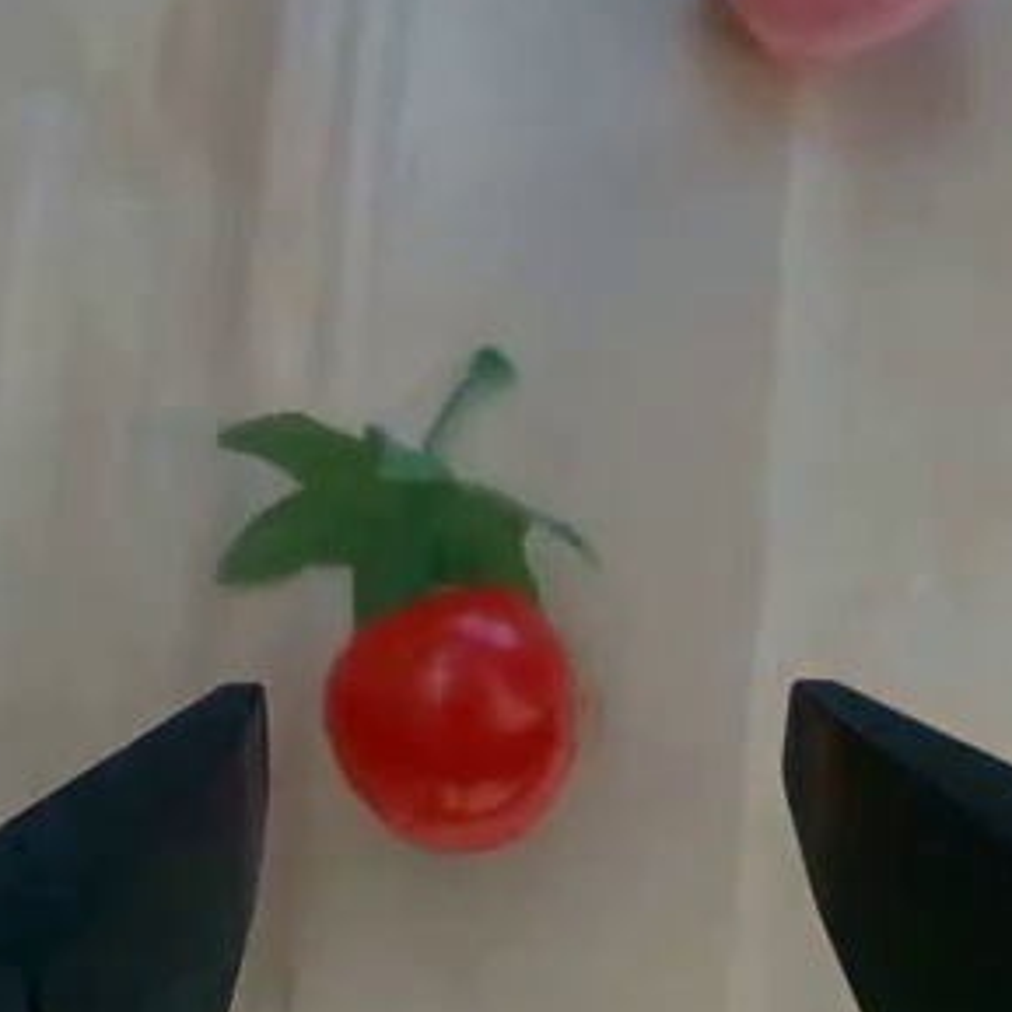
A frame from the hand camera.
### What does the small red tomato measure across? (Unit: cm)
2.5

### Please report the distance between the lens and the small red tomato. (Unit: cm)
11.1

